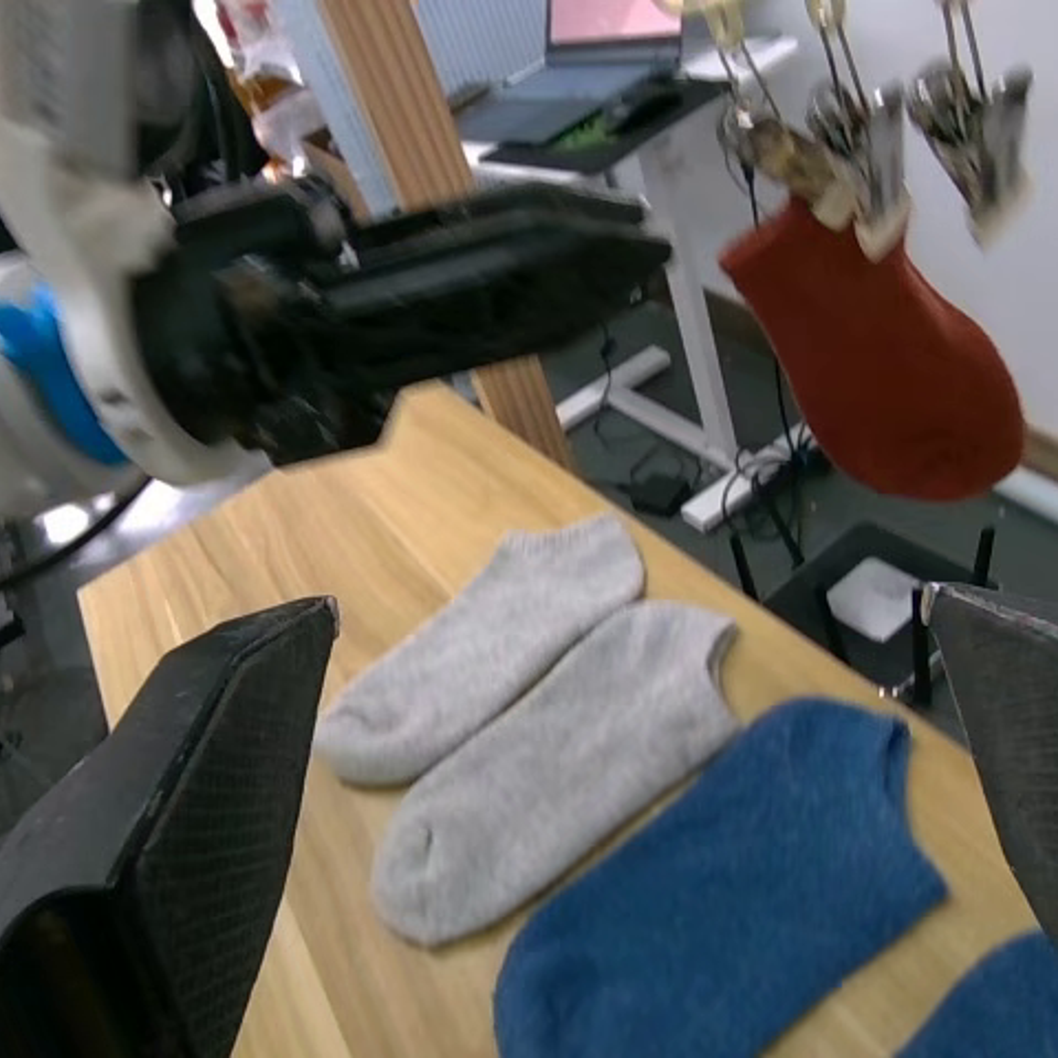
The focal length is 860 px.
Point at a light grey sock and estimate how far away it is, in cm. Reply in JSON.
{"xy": [631, 710], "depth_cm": 36.9}
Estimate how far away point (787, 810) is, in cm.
31.3
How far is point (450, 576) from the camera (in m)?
0.481
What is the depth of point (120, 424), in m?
0.188
